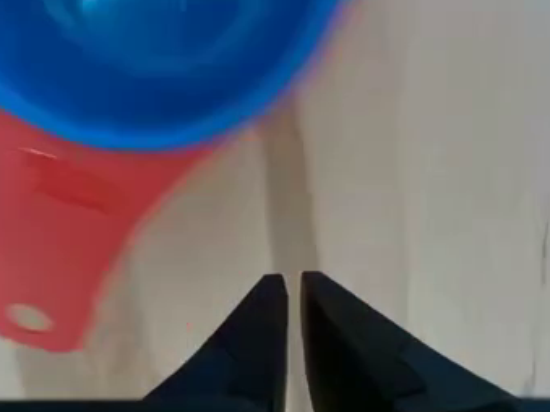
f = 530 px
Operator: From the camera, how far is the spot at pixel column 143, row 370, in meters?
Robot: I'd say 0.176 m.
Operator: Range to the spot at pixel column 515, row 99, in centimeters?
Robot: It's 16.1 cm away.
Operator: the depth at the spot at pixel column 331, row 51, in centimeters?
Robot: That's 15.3 cm.
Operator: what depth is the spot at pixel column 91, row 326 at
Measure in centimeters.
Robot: Somewhere near 17.0 cm.
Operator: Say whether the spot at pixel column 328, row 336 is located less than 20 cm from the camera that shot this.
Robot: Yes.
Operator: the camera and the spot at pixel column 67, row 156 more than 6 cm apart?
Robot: Yes.
